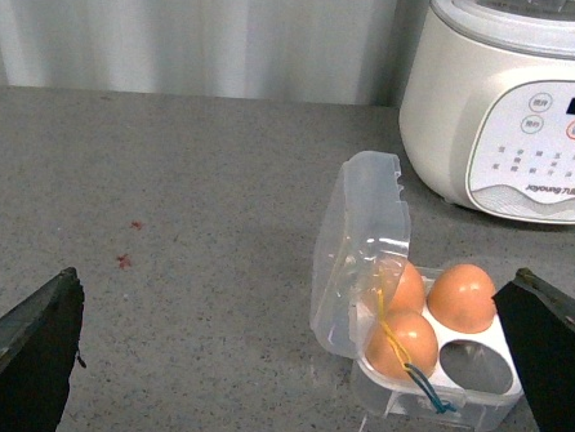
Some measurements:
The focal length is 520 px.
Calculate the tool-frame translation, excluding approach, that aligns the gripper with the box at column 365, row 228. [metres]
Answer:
right: 0.051 metres, then down: 0.077 metres
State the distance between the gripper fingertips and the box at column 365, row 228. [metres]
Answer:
roughly 0.157 metres
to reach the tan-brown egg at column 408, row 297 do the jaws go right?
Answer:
yes
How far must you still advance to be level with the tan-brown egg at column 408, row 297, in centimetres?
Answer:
roughly 16.7 centimetres
